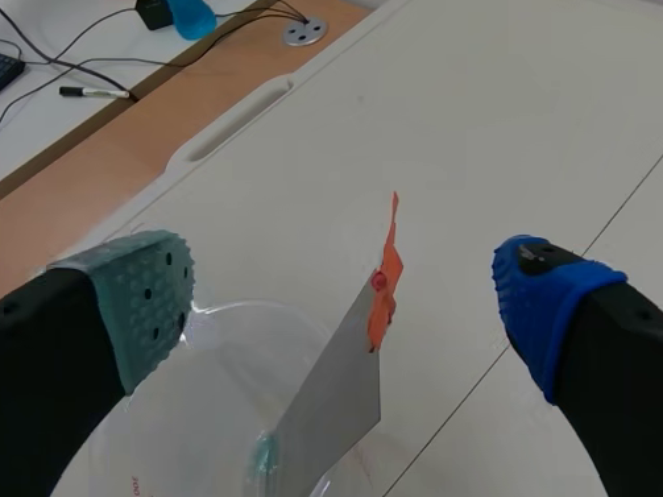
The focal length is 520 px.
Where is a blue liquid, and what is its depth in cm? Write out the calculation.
Location: (194, 20)
Opposite edges: (172, 17), (203, 2)
Apparent span = √((203 − 172)² + (17 − 2)²) = 34 px
Physical span ≈ 5.7 cm
Depth = focal length × physical span / apparent span = 520 × 5.7 / 34 = 87.2 cm
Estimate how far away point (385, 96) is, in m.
0.394
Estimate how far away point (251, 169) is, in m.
0.374
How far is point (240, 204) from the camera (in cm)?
35.7
